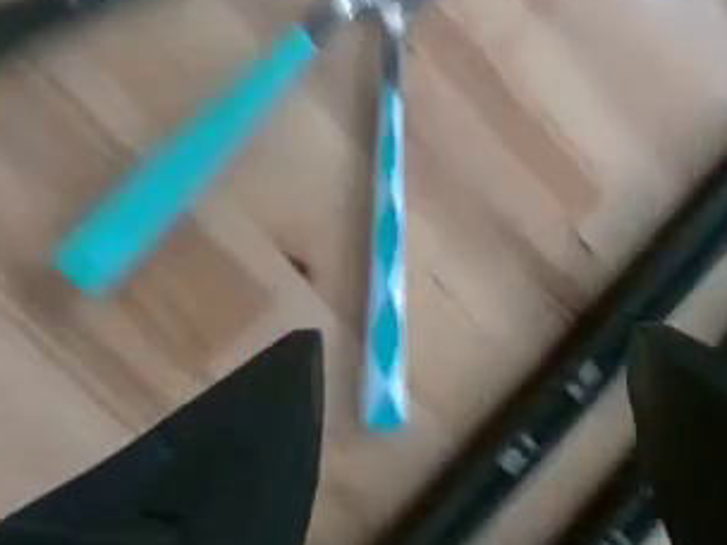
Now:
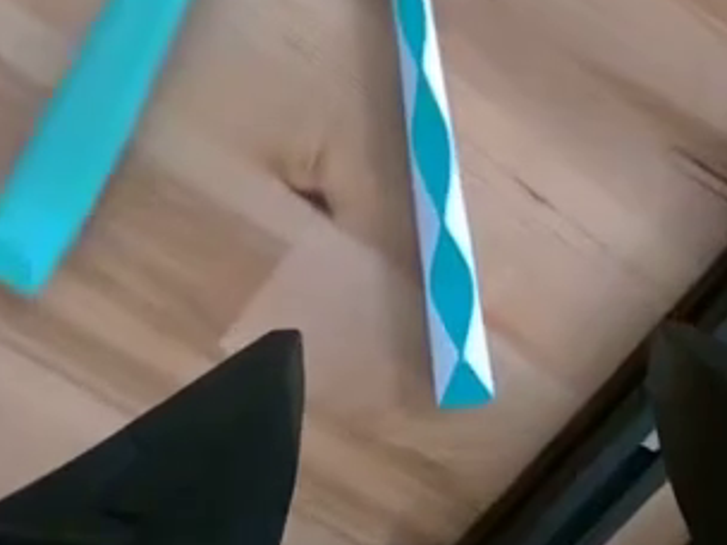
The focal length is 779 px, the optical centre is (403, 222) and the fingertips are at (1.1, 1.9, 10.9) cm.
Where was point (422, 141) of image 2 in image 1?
[382, 235]
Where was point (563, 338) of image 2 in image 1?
[449, 392]
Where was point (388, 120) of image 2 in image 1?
[361, 219]
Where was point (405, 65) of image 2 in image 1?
[379, 185]
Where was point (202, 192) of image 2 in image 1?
[224, 250]
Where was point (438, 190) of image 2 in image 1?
[387, 269]
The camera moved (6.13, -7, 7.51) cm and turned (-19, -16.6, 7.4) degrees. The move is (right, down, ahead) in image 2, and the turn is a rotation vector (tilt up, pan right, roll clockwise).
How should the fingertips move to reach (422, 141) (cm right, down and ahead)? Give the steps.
In image 1: (382, 235)
Lens distortion: small
With the camera's turn undone = (382, 235) rotated by (19, 16.6, -7.4) degrees = (603, -50)
Shift in y = -50 - 141 = -191 px
Pixels from centre = -50 - 222 = -272 px
Depth = (focal length × move down - pixels from centre × move ahead) / shift = (779 × (-7) - (-272) × 7.51) / (-191) = (-5453 - (-2042.72)) / (-191) = -3410.28 / (-191) = 17.9 cm
Right of the camera = (x - centre x) × depth / focal length = (422 - 403) × 17.9 / 779 = 0.4 cm
Down from the camera = (y - centre y) × depth / focal length = (141 - 222) × 17.9 / 779 = -1.9 cm
From the fingertips = (right, down, depth) - fingertips = (0.4, -1.9, 17.9) - (1.1, 1.9, 10.9) = (-0.7, -3.8, 7.0) cm
Between the fingers? no
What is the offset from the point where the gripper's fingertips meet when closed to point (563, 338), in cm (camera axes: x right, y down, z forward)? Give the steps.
In image 1: (449, 392)
Lens distortion: small
With the camera's turn undone = (449, 392) rotated by (19, 16.6, -7.4) degrees = (691, 109)
Shift in y = 109 - 338 = -229 px
Pixels from centre = 109 - 222 = -113 px
Depth = (focal length × move down - pixels from centre × move ahead) / shift = (779 × (-7) - (-113) × 7.51) / (-229) = (-5453 - (-848.63)) / (-229) = -4604.37 / (-229) = 20.1 cm
Right of the camera = (x - centre x) × depth / focal length = (563 - 403) × 20.1 / 779 = 4.1 cm
Down from the camera = (y - centre y) × depth / focal length = (338 - 222) × 20.1 / 779 = 3.0 cm
From the fingertips = (right, down, depth) - fingertips = (4.1, 3.0, 20.1) - (1.1, 1.9, 10.9) = (3.0, 1.1, 9.2) cm
Between the fingers? no
